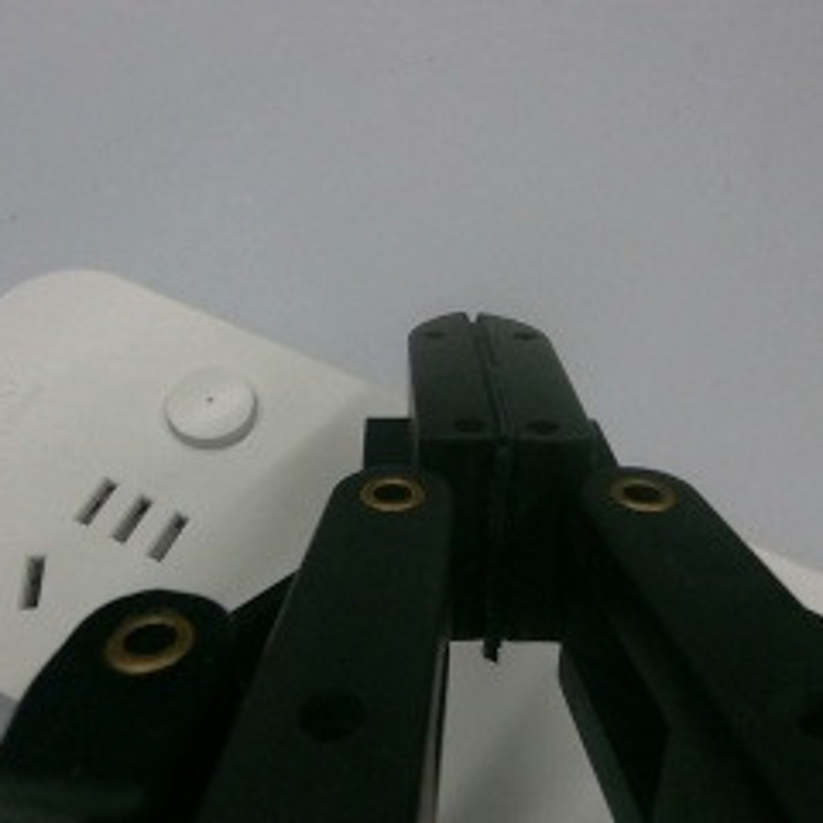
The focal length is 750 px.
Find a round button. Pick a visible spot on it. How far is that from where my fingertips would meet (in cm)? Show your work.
Where the fingertips would meet: pixel (451, 379), depth: about 10.8 cm
Round button: pixel (214, 396), depth: about 12.3 cm
Ahead = object depth - fingertip depth = 12.3 - 10.8 = 1.5 cm
Right of the fingertips: about -3.8 cm
Down from the fingertips: about 0.2 cm
Straight-line distance = sqrt(ahead^2 + right^2 + down^2) = sqrt(1.5^2 + (-3.8)^2 + 0.2^2) = 4.1 cm
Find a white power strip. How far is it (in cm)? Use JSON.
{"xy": [108, 454], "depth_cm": 11.7}
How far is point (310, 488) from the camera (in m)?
0.12
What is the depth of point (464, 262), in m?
0.19
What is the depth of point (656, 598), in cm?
6.2
